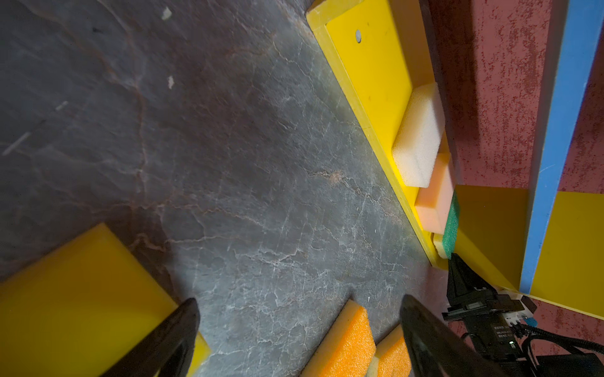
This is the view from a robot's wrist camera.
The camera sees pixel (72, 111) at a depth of 0.08 m.
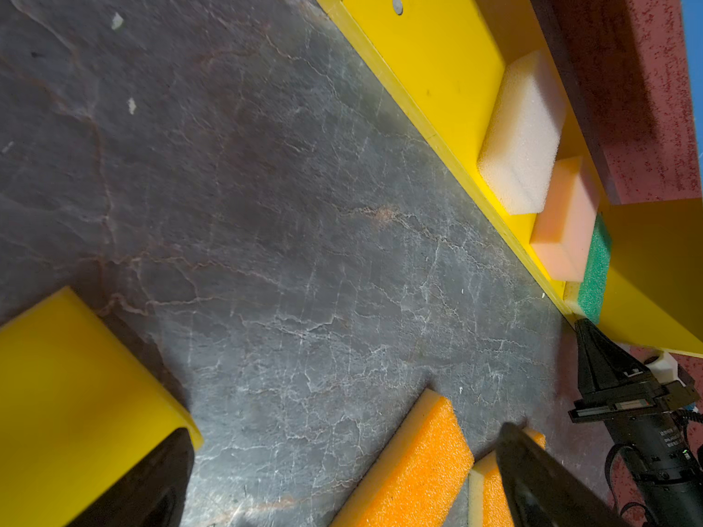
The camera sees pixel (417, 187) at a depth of 0.23 m.
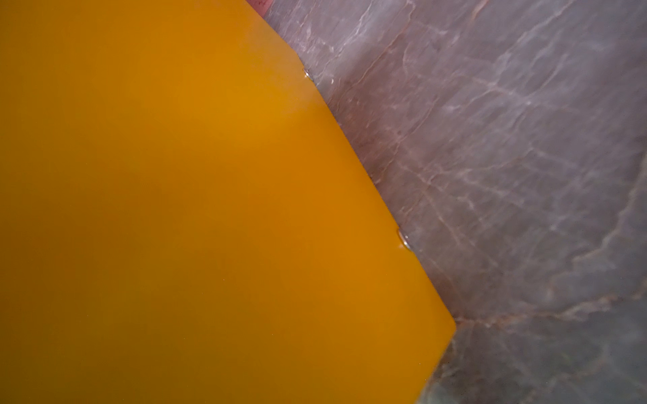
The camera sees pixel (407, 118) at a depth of 0.12 m.
